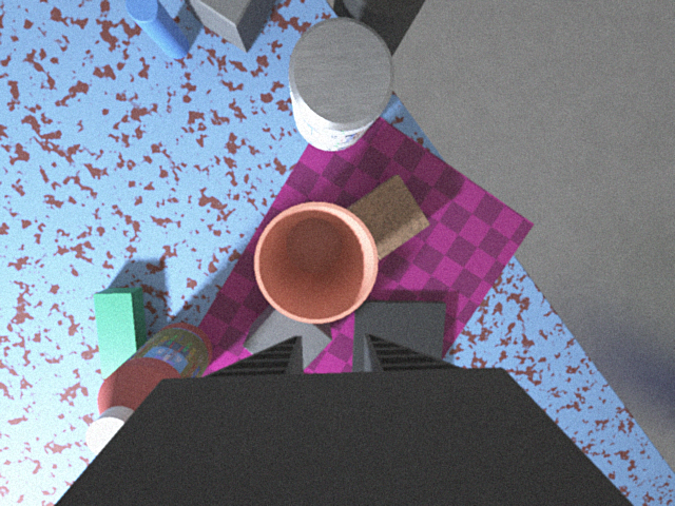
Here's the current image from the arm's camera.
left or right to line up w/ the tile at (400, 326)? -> right
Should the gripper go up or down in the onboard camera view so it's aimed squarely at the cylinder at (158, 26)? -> up
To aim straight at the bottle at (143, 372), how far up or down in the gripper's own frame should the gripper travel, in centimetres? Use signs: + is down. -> +7.3
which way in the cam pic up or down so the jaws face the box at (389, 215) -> up
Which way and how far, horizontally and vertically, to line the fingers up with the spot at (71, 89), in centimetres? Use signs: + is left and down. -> (+24.1, -15.6)
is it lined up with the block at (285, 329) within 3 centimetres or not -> No.
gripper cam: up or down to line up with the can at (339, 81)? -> up
